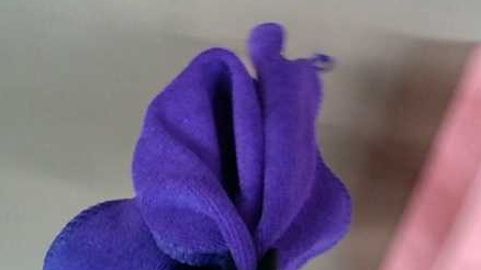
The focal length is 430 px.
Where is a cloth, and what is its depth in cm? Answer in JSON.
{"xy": [232, 177], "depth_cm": 15.3}
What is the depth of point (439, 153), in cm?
36.7
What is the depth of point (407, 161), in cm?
37.5
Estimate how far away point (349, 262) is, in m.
0.410
